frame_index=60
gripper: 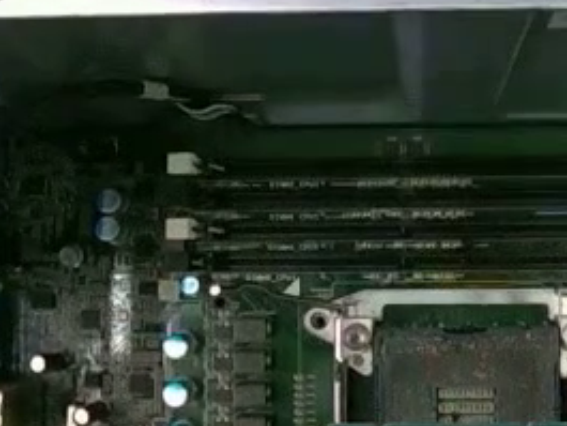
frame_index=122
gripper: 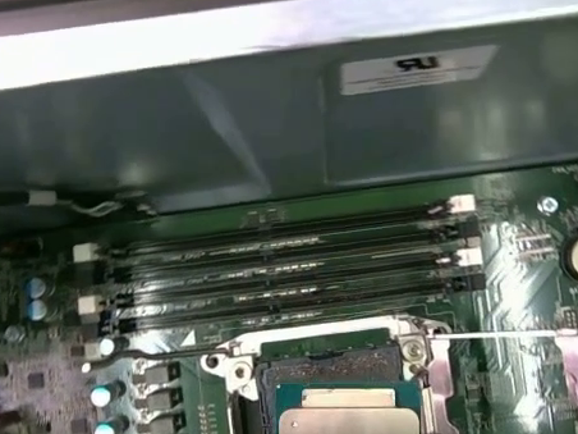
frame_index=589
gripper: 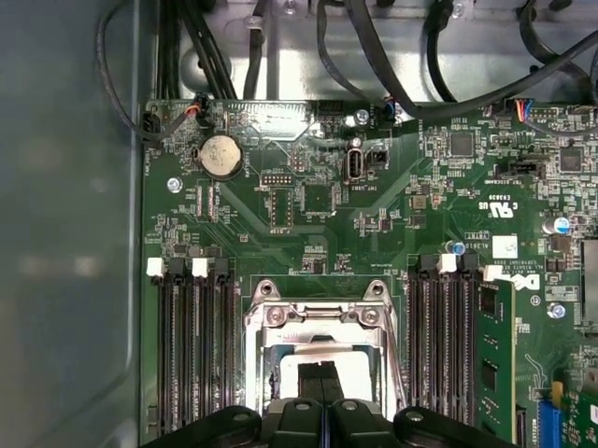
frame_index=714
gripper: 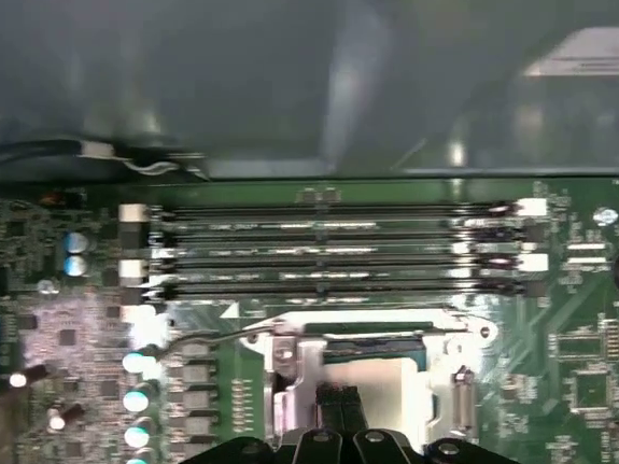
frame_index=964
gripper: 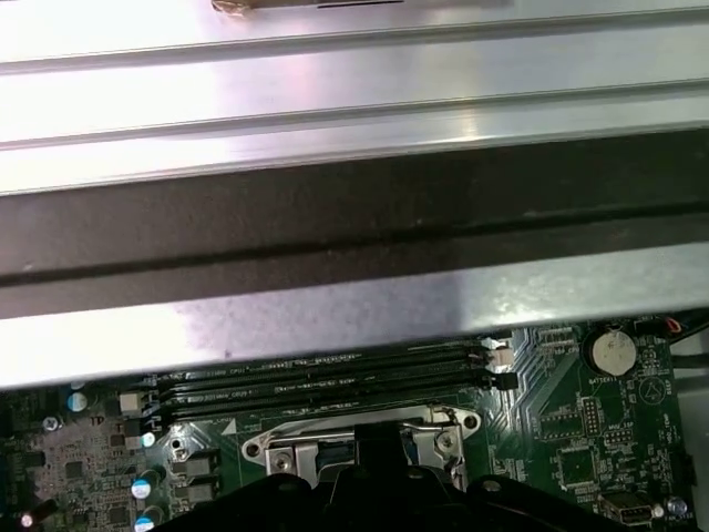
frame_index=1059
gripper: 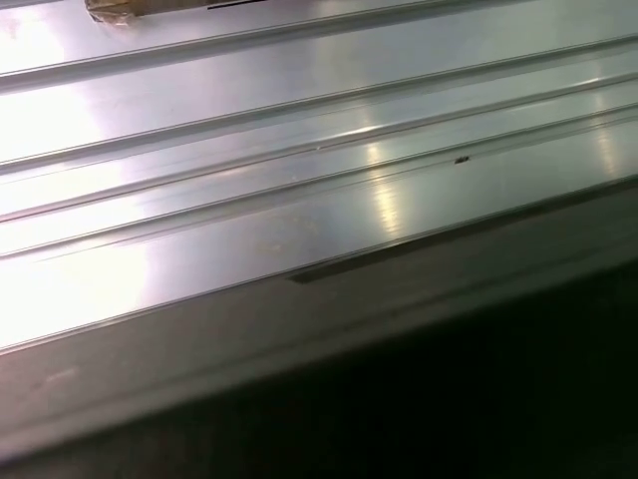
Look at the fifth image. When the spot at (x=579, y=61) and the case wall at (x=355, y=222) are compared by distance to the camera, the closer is the case wall at (x=355, y=222).
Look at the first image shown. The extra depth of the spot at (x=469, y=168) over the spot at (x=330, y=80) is 0.043 metres.
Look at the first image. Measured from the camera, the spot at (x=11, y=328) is 0.291 metres away.
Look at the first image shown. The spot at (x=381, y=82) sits 0.226 metres from the camera.
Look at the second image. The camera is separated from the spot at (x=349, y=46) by 0.068 metres.
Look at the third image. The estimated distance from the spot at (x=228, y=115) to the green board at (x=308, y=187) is 0.055 metres.
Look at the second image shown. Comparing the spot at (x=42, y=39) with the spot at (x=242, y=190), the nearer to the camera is the spot at (x=42, y=39).
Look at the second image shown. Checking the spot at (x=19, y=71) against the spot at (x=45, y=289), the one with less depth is the spot at (x=19, y=71).
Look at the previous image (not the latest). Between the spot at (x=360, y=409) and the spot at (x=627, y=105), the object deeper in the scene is the spot at (x=627, y=105).
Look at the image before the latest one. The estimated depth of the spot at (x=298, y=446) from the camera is 0.182 metres.
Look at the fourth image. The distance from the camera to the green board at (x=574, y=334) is 0.174 metres.
